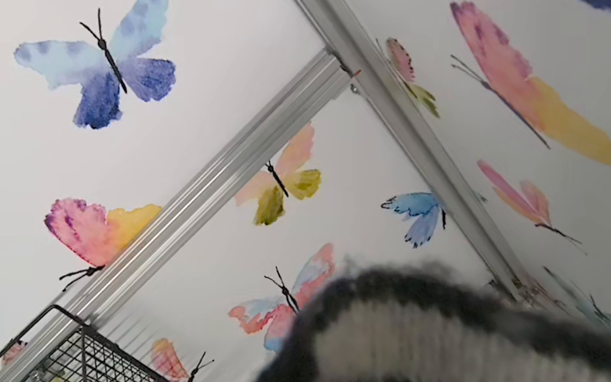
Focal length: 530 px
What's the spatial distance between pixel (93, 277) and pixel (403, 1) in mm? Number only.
385
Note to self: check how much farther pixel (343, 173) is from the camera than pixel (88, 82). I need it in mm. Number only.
153
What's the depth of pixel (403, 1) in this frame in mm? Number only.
373
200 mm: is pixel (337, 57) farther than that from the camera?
yes
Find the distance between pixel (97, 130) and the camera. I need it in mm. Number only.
469
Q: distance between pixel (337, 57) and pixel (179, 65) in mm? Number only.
152
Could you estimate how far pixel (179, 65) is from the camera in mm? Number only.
475
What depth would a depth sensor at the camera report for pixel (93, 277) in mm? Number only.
525
